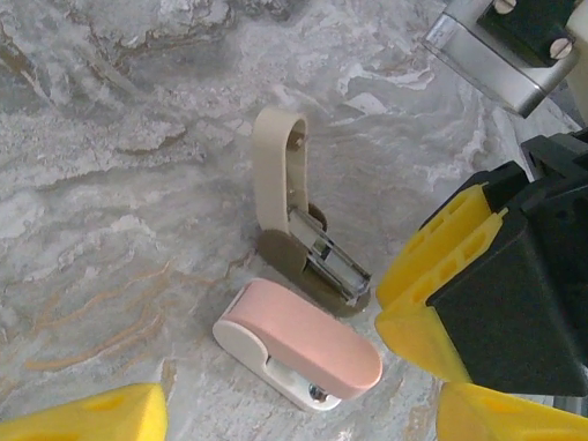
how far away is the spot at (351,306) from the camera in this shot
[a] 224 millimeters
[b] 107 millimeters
a
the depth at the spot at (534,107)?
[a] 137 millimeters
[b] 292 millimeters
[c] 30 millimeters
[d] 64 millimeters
a
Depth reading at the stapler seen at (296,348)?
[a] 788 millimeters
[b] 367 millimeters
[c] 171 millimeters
c
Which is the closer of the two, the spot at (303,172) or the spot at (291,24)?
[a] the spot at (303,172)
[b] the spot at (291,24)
a
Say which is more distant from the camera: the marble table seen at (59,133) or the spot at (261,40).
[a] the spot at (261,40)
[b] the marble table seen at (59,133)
a
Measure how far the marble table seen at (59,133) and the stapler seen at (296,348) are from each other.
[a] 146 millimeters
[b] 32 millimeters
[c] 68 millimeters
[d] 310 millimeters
a
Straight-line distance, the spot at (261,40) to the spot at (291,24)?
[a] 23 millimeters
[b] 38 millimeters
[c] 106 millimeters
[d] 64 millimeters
b
